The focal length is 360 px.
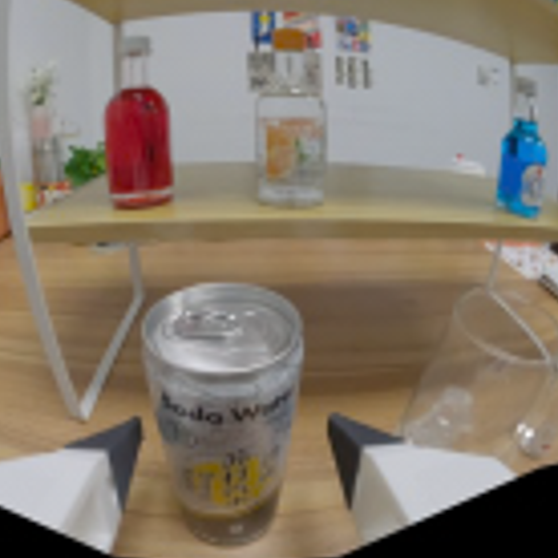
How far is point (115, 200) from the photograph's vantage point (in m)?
0.18

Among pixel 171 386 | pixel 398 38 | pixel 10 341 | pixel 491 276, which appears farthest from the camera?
pixel 398 38

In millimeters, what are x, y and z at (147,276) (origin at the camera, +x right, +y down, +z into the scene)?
(-177, -1, 455)

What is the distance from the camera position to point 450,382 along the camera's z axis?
0.13 meters

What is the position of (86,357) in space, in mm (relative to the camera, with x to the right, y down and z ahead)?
(-179, 79, 296)

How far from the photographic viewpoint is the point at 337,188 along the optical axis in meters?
0.24

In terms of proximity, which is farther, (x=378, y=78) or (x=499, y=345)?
(x=378, y=78)

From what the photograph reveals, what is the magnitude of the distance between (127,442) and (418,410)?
12.7 cm

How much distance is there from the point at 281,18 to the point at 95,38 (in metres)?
1.09

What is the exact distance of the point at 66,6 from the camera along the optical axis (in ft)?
3.72

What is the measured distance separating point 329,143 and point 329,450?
1.92 meters

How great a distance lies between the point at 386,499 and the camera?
0.07 m

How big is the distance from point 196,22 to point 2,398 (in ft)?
6.62

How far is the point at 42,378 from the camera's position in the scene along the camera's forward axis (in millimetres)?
261

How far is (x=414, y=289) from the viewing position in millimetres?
452

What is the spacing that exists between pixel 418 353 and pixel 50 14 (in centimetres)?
187.6

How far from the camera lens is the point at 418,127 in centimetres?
190.4

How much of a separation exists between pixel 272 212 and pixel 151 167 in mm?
70

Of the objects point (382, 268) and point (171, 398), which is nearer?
point (171, 398)

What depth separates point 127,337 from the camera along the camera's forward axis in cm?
33.4

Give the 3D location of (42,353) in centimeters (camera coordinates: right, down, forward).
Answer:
(-23.1, 8.0, 29.0)

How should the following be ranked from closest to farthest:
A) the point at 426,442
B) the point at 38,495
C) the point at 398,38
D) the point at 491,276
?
the point at 38,495, the point at 426,442, the point at 491,276, the point at 398,38

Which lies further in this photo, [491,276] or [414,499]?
[491,276]
